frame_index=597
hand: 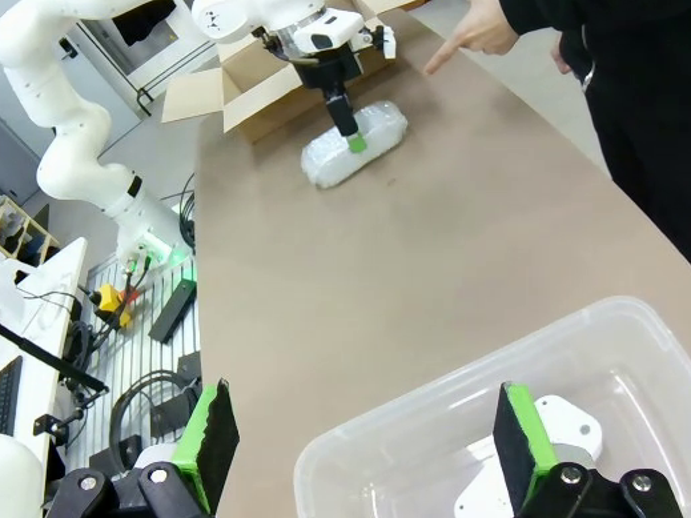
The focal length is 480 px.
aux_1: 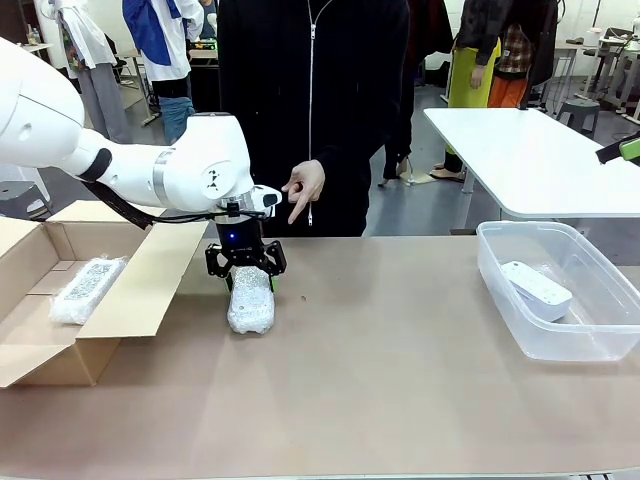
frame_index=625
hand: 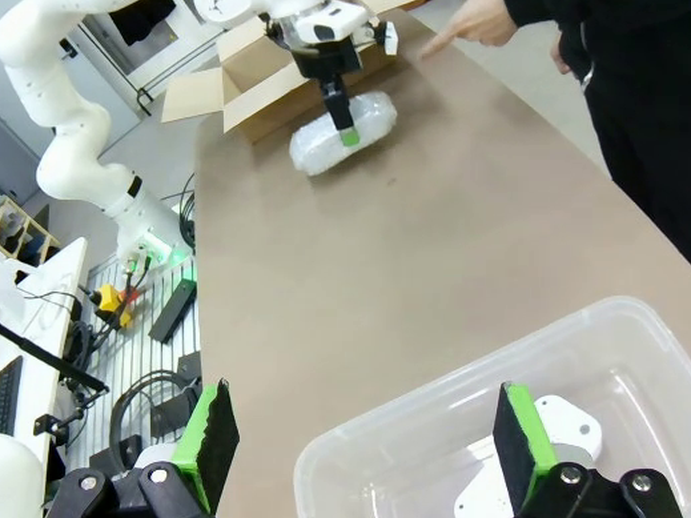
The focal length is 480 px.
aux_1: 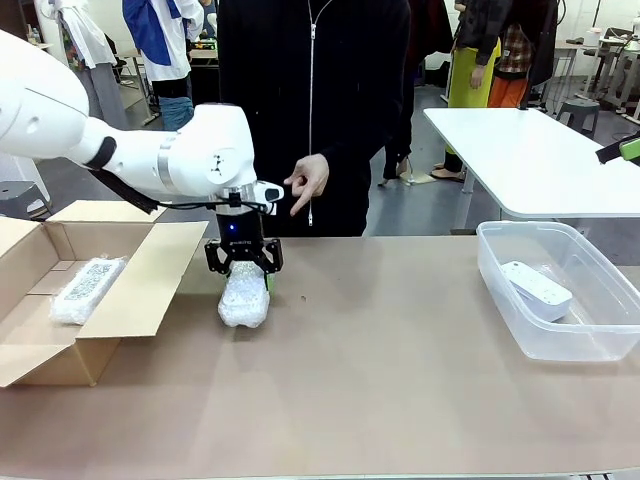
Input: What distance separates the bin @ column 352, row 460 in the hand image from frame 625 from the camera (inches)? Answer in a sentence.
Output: In camera coordinates, the bin @ column 352, row 460 in the hand image from frame 625 has a depth of 16.3 in.
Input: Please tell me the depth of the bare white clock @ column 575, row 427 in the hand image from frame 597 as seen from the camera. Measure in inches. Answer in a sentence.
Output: From the lens, the bare white clock @ column 575, row 427 in the hand image from frame 597 is about 13.6 in away.
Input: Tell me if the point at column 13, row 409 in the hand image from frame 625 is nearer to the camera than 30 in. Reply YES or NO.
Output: NO
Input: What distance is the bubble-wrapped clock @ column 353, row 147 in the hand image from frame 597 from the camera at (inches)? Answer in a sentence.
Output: The bubble-wrapped clock @ column 353, row 147 in the hand image from frame 597 has a depth from the camera of 27.5 in.
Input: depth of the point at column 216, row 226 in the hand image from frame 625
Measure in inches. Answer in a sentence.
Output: Relative to the camera, the point at column 216, row 226 in the hand image from frame 625 sits at a depth of 33.3 in.
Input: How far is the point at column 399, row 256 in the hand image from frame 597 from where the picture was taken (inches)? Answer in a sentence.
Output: The distance between the lens and the point at column 399, row 256 in the hand image from frame 597 is 24.0 in.
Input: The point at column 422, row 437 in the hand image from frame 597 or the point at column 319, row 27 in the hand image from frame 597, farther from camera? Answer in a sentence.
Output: As for the point at column 422, row 437 in the hand image from frame 597 and the point at column 319, row 27 in the hand image from frame 597, the farther away is the point at column 319, row 27 in the hand image from frame 597.
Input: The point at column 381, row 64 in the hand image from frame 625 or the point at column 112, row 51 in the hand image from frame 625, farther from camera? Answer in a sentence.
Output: Measured from the camera, the farther of the point at column 381, row 64 in the hand image from frame 625 and the point at column 112, row 51 in the hand image from frame 625 is the point at column 112, row 51 in the hand image from frame 625.
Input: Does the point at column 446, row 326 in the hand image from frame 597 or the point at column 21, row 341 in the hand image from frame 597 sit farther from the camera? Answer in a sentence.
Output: Between the point at column 446, row 326 in the hand image from frame 597 and the point at column 21, row 341 in the hand image from frame 597, the one lying at greater depth is the point at column 21, row 341 in the hand image from frame 597.
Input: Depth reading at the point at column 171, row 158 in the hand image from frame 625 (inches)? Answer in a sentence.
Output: The camera is separated from the point at column 171, row 158 in the hand image from frame 625 by 122.8 in.
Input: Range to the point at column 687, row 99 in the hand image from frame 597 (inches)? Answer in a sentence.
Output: The distance between the lens and the point at column 687, row 99 in the hand image from frame 597 is 20.2 in.
